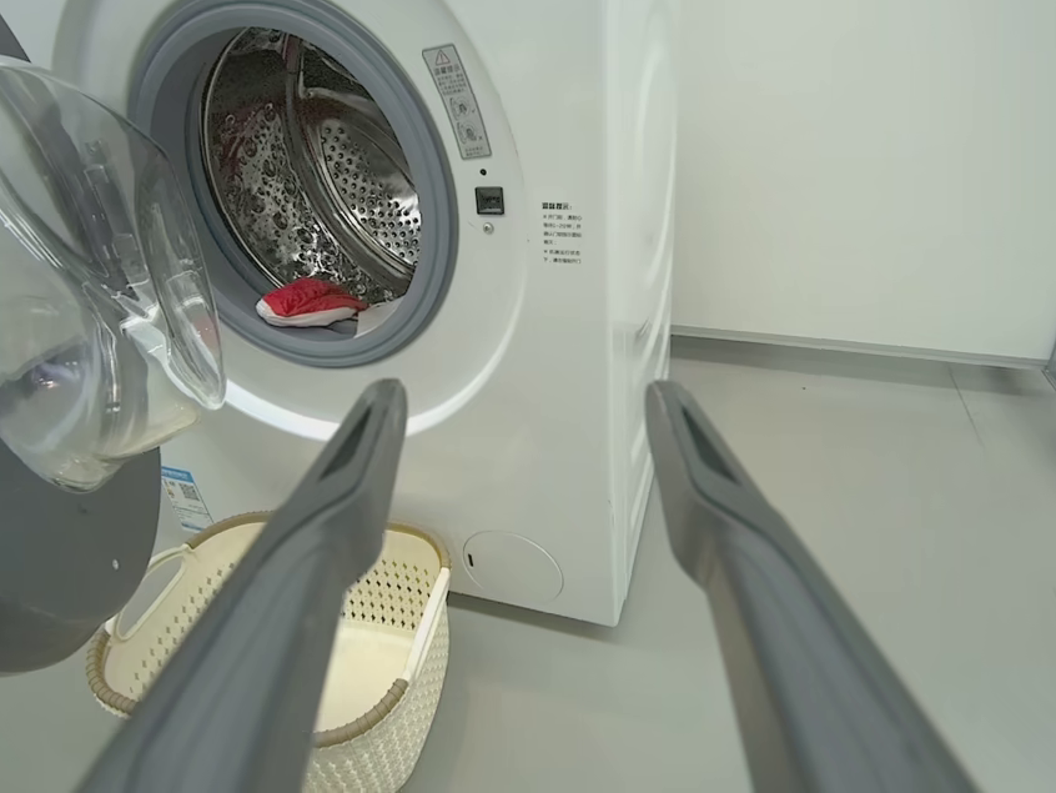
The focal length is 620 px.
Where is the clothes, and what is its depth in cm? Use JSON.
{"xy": [310, 301], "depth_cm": 62.5}
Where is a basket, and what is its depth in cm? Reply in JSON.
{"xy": [377, 642], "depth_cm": 64.5}
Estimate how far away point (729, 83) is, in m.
0.831
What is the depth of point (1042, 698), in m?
0.522
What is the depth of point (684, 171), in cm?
90.8
